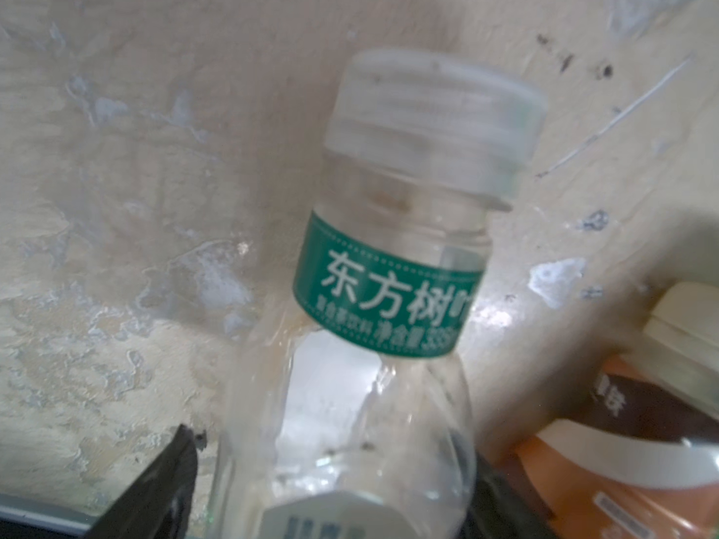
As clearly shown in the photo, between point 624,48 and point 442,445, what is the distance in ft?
0.34

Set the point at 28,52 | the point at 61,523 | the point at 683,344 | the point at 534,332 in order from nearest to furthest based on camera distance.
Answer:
the point at 28,52 < the point at 683,344 < the point at 534,332 < the point at 61,523

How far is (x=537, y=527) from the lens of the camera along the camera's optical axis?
6.9 centimetres

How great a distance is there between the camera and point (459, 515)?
8.2cm

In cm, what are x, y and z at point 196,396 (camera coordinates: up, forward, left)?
(-4.9, 13.1, 6.8)

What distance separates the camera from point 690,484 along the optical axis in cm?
9.8

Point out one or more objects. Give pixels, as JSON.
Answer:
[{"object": "clear white-capped bottle", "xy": [385, 287]}]

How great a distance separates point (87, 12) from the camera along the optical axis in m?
0.08

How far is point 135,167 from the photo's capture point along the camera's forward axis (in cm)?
9.3

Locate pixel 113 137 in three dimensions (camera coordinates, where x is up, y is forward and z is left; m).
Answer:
(0.037, 0.089, 0.074)

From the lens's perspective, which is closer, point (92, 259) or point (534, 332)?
point (92, 259)

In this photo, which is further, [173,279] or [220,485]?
[173,279]

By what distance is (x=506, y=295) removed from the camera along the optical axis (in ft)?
0.39

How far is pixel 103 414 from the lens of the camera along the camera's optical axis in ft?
0.44

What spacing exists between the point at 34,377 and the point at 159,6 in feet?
0.47

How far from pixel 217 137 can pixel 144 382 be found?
0.323 feet

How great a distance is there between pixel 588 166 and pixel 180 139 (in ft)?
0.39

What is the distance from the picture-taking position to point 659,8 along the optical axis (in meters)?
0.09
